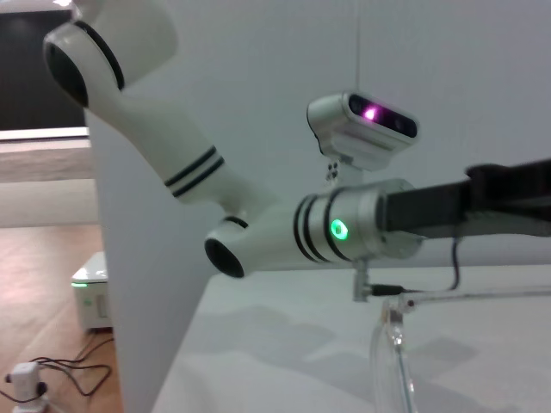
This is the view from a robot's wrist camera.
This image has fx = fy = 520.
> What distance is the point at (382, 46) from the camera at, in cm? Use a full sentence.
The range from the camera to the point at (382, 46) is 68.6 centimetres.
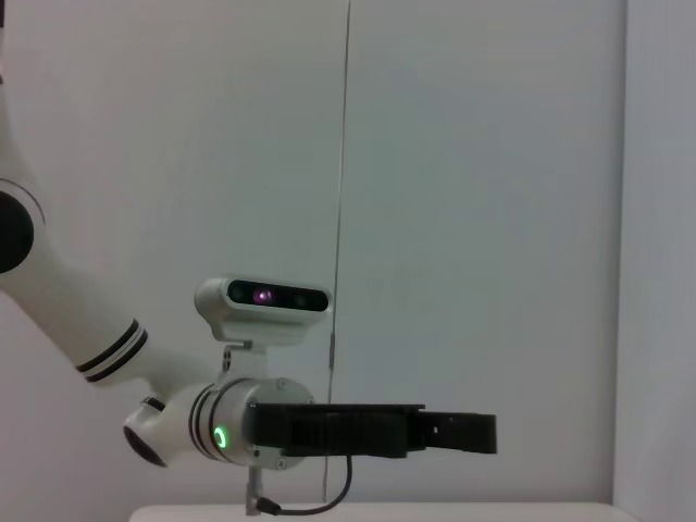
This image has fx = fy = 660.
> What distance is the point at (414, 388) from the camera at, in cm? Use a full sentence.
The range from the camera to the point at (414, 388) is 79.8 centimetres.
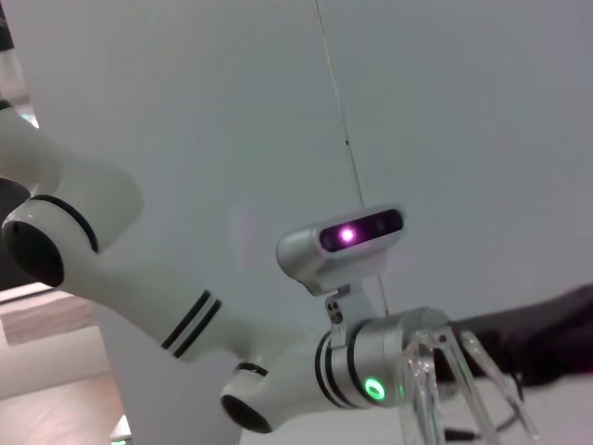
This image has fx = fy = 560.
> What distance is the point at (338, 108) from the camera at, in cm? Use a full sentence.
The range from the camera to the point at (338, 108) is 68.9 centimetres.
